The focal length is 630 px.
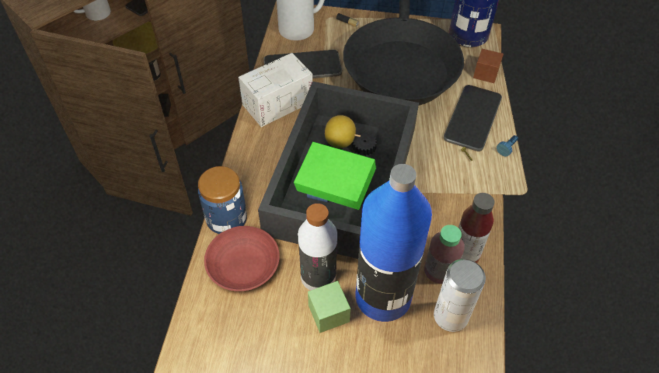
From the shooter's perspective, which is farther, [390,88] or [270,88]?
[390,88]

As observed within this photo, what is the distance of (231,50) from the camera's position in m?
2.236

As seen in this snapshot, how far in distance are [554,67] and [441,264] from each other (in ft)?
6.437

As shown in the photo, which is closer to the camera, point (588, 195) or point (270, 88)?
point (270, 88)

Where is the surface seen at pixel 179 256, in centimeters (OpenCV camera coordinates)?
(-49.6, 23.3, 209.2)

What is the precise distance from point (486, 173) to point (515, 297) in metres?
1.005

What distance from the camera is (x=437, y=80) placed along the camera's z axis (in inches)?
49.98

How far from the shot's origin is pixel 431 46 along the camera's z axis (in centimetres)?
132.0

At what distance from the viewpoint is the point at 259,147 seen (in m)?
1.167

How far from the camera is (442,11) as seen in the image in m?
1.592

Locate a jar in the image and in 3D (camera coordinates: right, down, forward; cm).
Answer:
[222, 199], at (-16.5, 2.0, 97.2)

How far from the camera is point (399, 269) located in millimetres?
832

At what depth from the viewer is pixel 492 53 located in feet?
4.133

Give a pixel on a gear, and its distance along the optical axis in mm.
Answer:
[364,144], 1148 mm

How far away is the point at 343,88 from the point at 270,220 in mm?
300

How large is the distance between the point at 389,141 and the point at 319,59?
0.254 m

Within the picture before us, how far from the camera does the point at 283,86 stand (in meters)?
1.155

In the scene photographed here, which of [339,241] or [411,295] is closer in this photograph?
[411,295]

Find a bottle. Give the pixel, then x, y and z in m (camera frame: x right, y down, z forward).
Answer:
(443, 252), at (0.169, 0.099, 0.937)

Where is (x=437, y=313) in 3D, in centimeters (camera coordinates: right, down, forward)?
(16.1, 19.0, 94.1)
